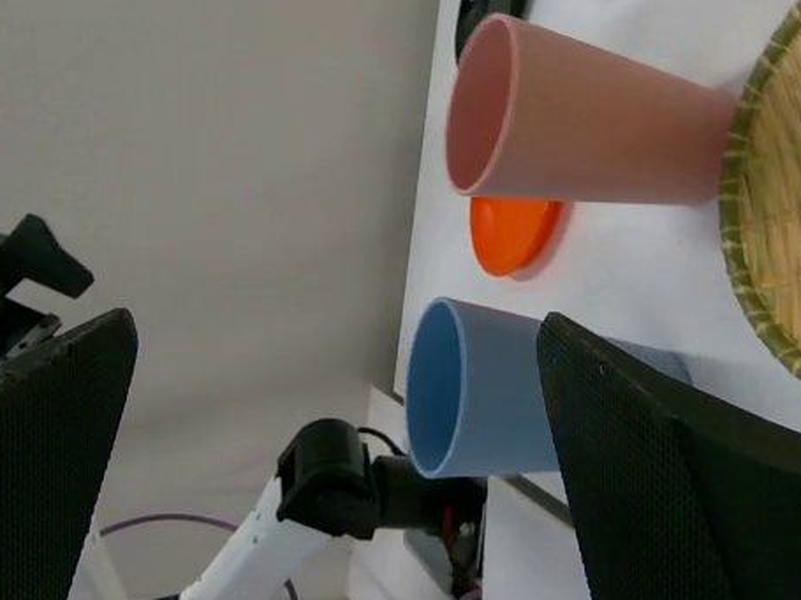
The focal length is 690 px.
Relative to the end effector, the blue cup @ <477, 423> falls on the right.
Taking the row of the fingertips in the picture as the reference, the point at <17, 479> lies below it.
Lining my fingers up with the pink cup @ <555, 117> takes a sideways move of 91 millimeters to the right.
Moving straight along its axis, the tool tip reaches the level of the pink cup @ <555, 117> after 158 millimeters.
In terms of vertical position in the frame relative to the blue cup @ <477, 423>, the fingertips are further up.
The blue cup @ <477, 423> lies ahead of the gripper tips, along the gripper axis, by 50 millimeters.
